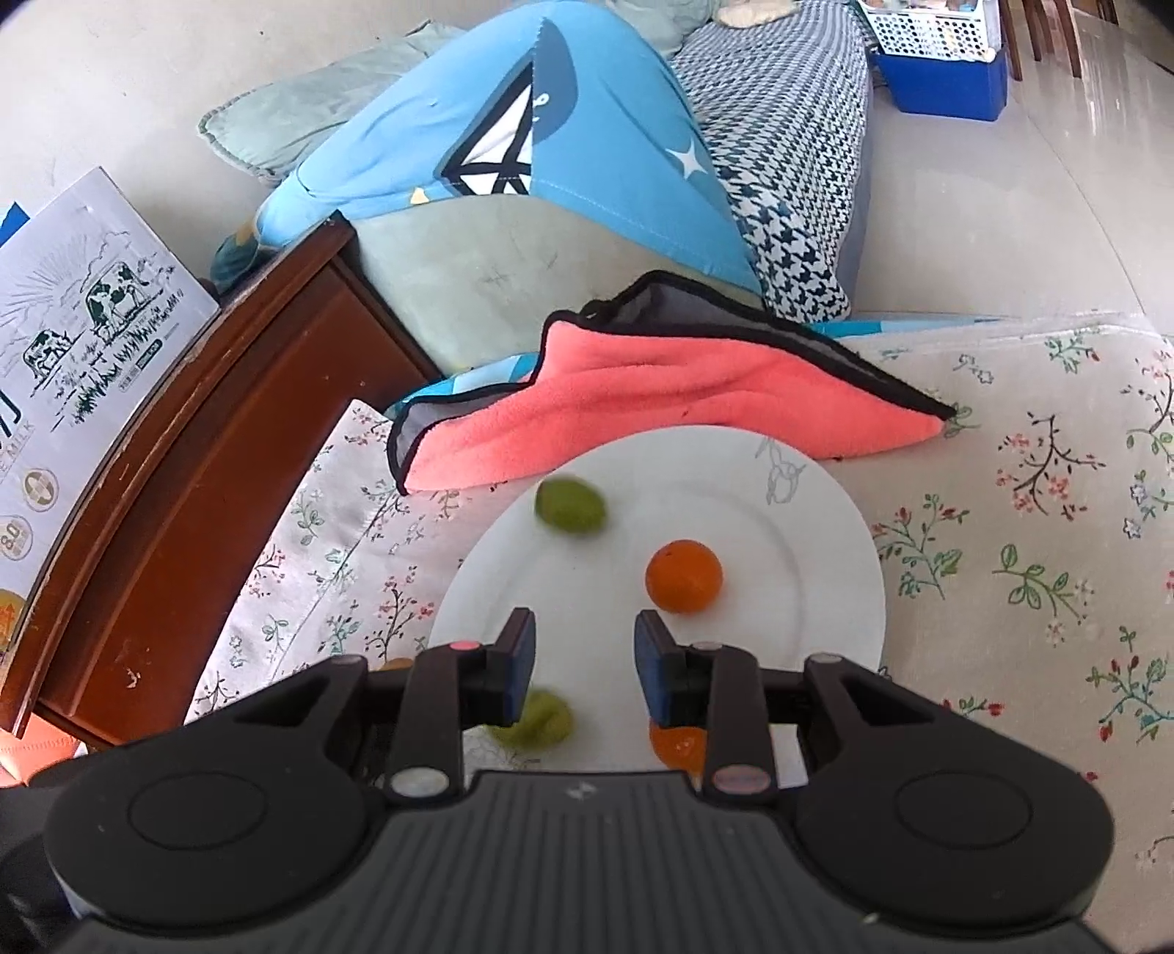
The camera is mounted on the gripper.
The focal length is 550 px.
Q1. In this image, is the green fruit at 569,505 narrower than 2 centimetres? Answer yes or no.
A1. No

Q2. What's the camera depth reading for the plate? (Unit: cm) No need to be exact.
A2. 21

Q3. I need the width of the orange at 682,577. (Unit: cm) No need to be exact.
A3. 3

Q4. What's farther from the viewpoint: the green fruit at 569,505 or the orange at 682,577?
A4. green fruit

